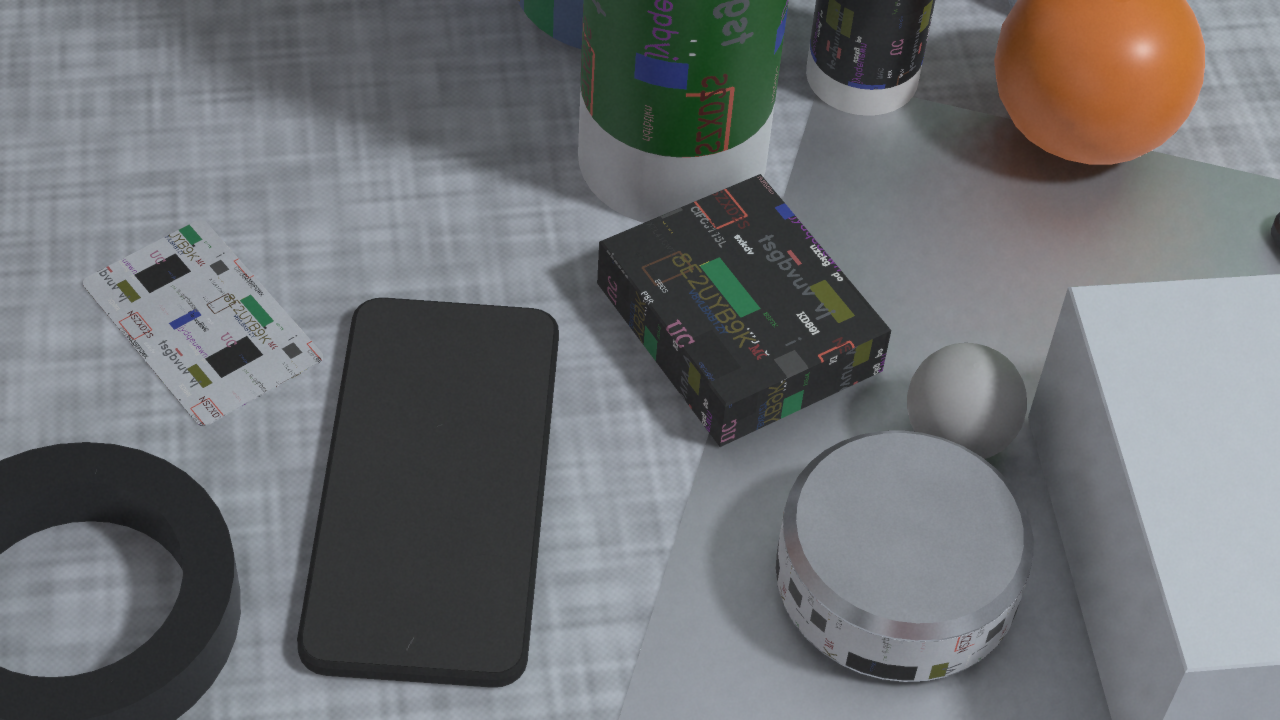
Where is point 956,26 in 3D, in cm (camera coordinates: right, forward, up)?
(13.5, 95.9, 14.2)

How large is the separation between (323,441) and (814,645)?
0.19 metres

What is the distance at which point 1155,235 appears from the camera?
89.0cm

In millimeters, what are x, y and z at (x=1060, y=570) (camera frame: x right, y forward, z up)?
(148, 790, -74)

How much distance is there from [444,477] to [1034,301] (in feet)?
0.79

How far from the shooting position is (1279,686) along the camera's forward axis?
69.3 cm

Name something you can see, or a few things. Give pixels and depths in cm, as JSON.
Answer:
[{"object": "ball", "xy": [968, 398], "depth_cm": 78.6}, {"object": "card", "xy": [202, 322], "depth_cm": 84.0}]

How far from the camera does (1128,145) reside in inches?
34.40

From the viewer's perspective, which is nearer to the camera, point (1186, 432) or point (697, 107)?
point (1186, 432)

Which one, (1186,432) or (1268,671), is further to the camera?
(1186,432)

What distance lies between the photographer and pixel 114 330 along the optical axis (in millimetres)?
836

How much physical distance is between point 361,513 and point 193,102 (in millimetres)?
220

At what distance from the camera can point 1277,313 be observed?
767 millimetres

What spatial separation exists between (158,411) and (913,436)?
0.27 meters

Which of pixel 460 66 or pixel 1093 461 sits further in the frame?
pixel 460 66

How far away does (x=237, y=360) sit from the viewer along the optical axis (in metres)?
0.83

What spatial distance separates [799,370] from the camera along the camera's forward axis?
2.646 feet

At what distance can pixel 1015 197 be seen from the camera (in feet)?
2.95
